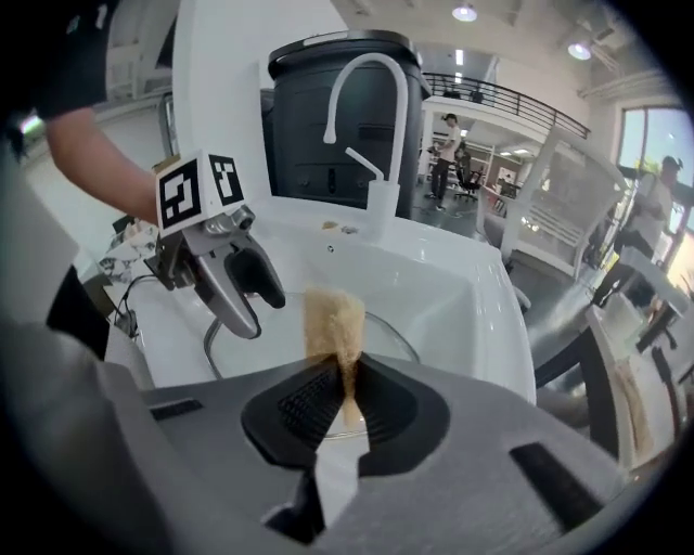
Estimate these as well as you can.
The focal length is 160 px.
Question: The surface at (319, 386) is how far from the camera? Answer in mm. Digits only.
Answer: 75

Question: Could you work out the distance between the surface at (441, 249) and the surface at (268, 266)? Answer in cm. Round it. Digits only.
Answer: 31

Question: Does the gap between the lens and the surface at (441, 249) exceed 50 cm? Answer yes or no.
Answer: no

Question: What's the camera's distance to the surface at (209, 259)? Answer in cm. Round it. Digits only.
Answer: 13

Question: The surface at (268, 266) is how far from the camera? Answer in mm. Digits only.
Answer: 215

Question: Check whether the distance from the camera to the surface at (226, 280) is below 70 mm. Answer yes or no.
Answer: no

